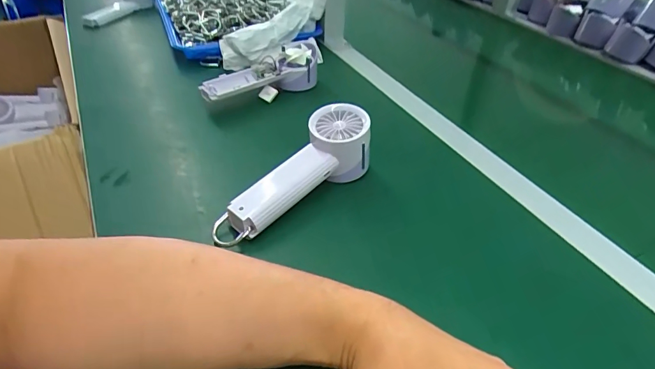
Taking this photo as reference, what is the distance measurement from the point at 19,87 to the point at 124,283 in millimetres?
792

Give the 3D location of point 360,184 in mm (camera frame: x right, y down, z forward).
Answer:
(37, 0, 456)

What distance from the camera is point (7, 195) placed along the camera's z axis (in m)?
0.545

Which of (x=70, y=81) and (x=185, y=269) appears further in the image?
(x=70, y=81)

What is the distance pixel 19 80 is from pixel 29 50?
0.071 meters

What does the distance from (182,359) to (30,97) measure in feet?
2.630

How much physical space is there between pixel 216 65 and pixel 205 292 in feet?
1.578

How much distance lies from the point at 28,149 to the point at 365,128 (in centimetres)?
41.3

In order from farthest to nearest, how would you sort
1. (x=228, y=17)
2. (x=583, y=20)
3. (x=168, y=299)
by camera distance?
(x=583, y=20) > (x=228, y=17) > (x=168, y=299)

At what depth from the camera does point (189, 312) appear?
0.828ft

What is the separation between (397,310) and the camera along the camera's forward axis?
248 mm

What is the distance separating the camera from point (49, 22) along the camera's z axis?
0.763m

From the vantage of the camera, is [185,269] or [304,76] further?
[304,76]

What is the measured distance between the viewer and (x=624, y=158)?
3.235 ft

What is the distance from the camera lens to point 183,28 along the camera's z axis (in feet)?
2.289

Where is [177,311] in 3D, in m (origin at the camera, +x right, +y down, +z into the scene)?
(-0.092, 0.077, 0.253)

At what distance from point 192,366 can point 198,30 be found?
0.569 meters

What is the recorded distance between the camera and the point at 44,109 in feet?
2.579

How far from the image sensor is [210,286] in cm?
25.4

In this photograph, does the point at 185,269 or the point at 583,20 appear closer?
the point at 185,269

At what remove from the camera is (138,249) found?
0.926 feet

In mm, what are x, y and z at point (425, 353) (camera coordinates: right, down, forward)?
(52, 90, 218)

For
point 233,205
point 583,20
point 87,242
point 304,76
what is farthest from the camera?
point 583,20
